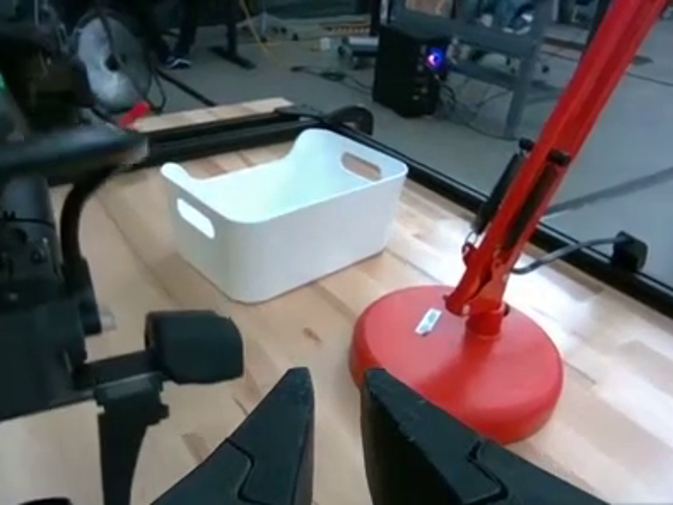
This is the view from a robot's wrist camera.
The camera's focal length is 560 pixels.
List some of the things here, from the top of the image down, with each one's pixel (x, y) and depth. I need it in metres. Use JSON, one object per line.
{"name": "black computer tower", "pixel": [410, 67], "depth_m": 3.445}
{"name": "white plastic bin", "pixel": [260, 232], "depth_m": 0.422}
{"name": "red desk lamp", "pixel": [475, 357], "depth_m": 0.379}

